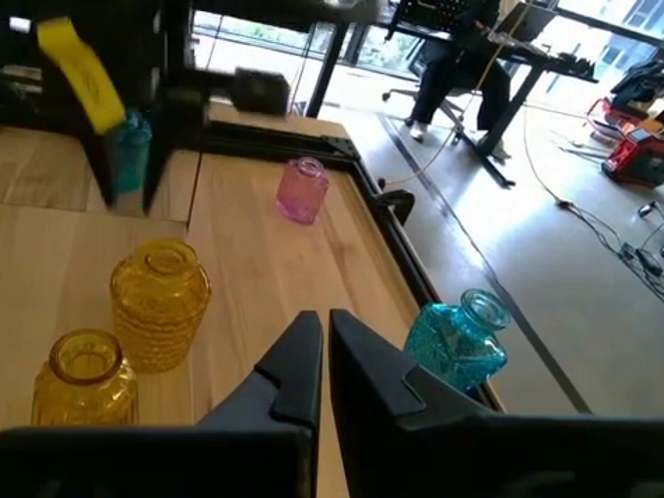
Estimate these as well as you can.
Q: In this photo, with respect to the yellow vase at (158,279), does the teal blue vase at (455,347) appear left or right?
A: right
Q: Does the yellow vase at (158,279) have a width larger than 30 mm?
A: yes
